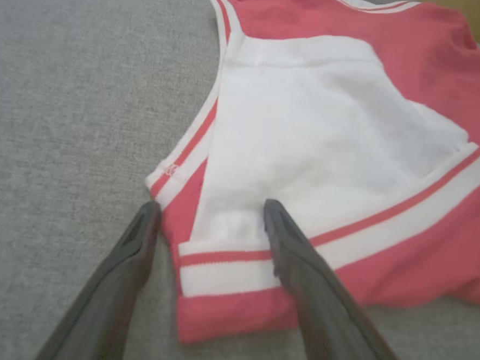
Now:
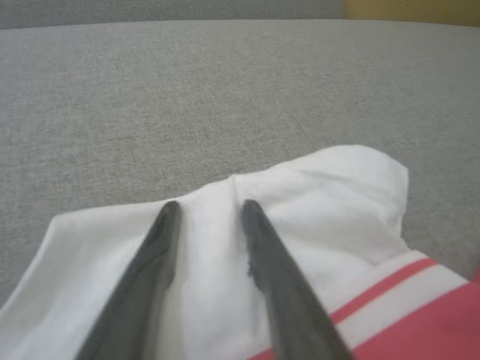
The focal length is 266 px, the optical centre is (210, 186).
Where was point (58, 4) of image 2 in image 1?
out of view
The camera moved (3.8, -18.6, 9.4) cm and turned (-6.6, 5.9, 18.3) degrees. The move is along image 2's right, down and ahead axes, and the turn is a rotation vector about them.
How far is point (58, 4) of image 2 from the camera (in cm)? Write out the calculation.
In image 1: out of view, so can't triangulate
Depth: about 25.9 cm
